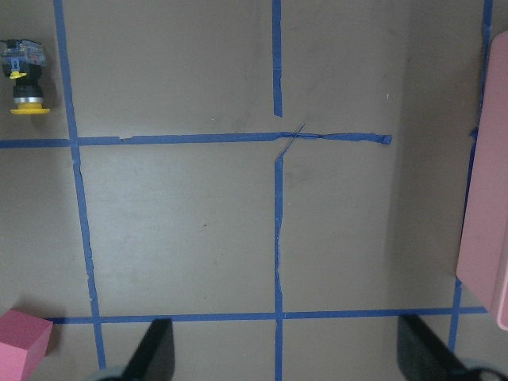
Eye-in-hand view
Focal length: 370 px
the yellow cap at <34, 107> z distance from camera (inches) ... 16
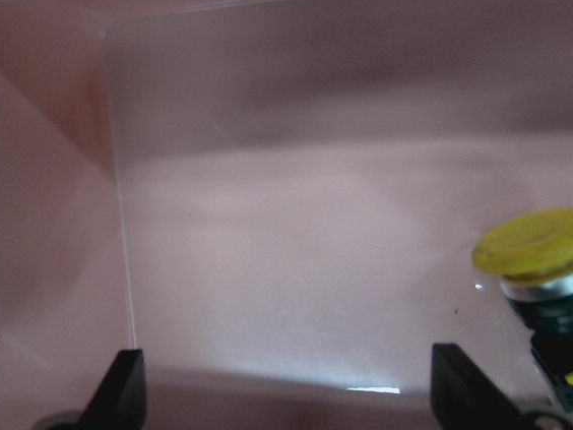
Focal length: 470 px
the yellow cap at <528, 251> z distance from camera (inches) ... 6
